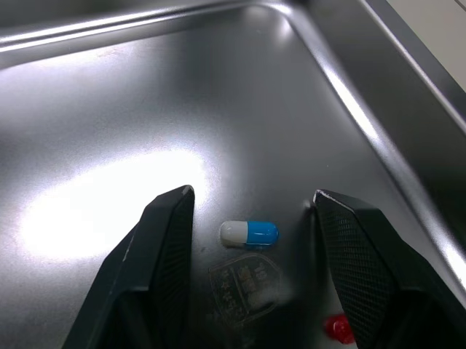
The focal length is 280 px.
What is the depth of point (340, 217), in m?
0.09
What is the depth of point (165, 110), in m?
0.12
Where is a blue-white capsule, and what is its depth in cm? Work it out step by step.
Pixel: (237, 233)
Edges: (220, 233), (278, 233)
Size in pixels = 278 - 220 = 58 px
Physical size ≈ 2.0 cm
Distance from the camera = focal length × physical size / size in pixels = 280 × 2.0 / 58 = 9.7 cm
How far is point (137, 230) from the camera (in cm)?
7.5
